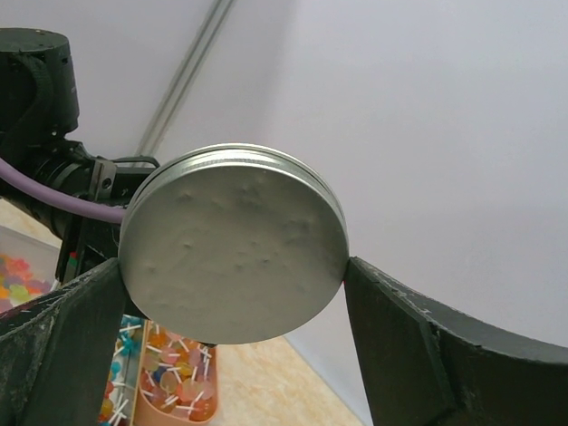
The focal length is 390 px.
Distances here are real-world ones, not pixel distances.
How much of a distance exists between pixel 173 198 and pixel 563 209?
597 mm

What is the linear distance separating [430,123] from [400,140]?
0.050m

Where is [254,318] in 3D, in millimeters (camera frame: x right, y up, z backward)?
(-12, -40, -148)

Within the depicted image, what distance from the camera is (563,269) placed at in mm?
559

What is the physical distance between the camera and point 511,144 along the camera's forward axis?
58.2cm

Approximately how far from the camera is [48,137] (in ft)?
0.737

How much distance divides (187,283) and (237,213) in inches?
1.29

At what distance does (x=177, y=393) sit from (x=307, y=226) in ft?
1.276

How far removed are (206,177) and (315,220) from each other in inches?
1.55

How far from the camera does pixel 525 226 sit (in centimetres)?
57.8

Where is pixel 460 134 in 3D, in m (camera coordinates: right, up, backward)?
(0.263, 0.117, -0.612)

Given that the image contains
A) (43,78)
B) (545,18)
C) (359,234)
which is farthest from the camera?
(359,234)

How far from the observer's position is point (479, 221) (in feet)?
1.986

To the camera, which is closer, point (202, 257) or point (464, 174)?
point (202, 257)

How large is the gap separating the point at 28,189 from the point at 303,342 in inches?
24.41

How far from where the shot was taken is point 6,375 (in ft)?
0.221

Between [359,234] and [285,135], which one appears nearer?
[359,234]

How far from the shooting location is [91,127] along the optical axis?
77.0 cm

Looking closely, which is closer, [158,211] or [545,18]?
[158,211]

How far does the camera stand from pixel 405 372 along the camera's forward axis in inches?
3.89

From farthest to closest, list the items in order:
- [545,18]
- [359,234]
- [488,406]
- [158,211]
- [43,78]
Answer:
[359,234]
[545,18]
[43,78]
[158,211]
[488,406]

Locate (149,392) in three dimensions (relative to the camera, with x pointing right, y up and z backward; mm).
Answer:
(-153, -202, -428)

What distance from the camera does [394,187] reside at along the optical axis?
26.01 inches
